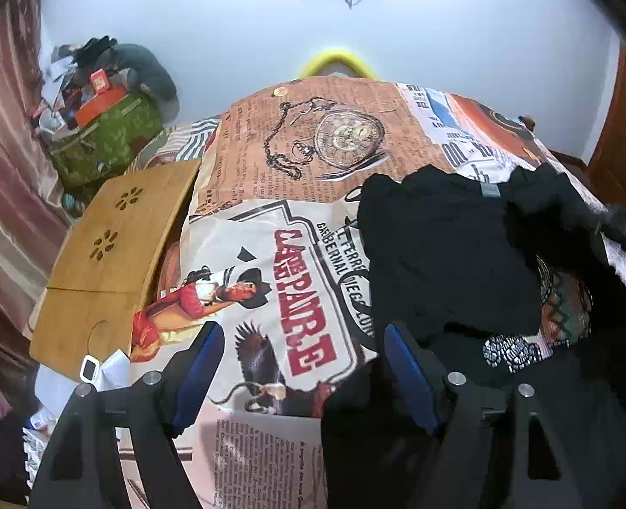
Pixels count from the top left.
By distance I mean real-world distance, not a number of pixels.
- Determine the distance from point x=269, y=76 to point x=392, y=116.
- 0.959 meters
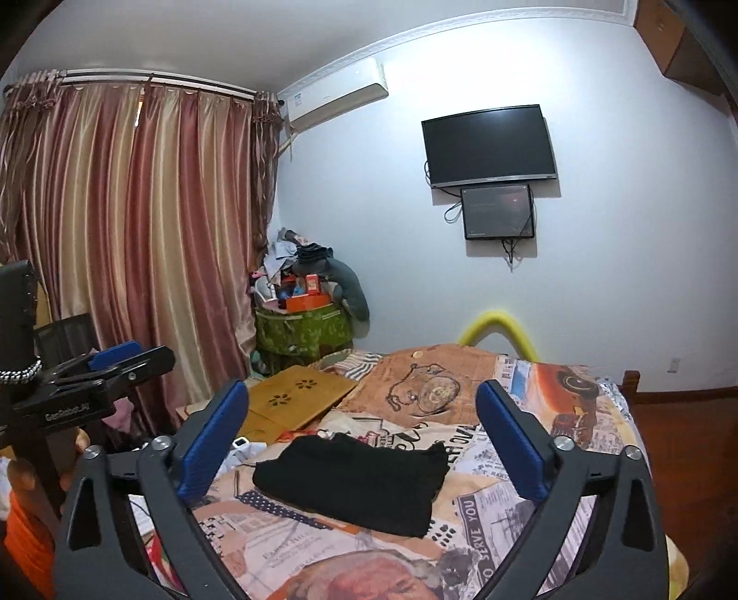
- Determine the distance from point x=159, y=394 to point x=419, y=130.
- 2.223 meters
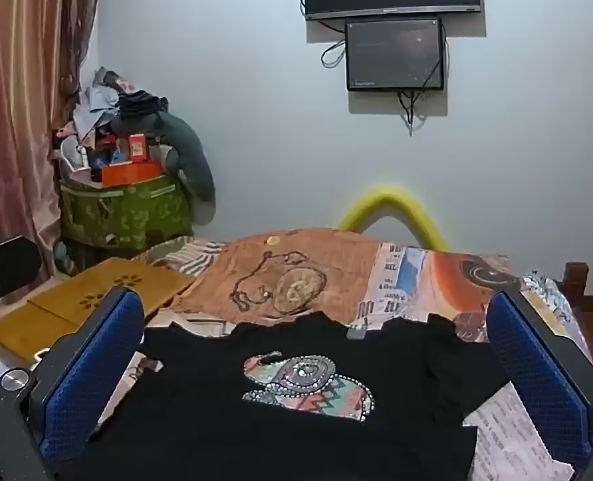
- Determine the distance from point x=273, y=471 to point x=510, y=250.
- 1.532 meters
